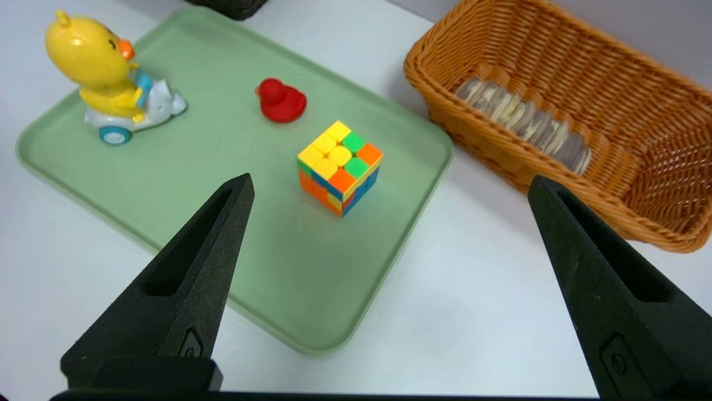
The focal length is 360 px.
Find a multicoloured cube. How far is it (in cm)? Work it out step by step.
Position in the image: (340, 159)
Endpoints: (314, 197), (360, 137)
Apparent size = √((360 − 314)² + (197 − 137)²) = 76 px
True size ≈ 7.3 cm
Depth = focal length × true size / apparent size = 360 × 7.3 / 76 = 34.6 cm
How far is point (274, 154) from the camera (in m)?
0.378
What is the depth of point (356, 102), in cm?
41.5
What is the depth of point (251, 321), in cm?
30.9
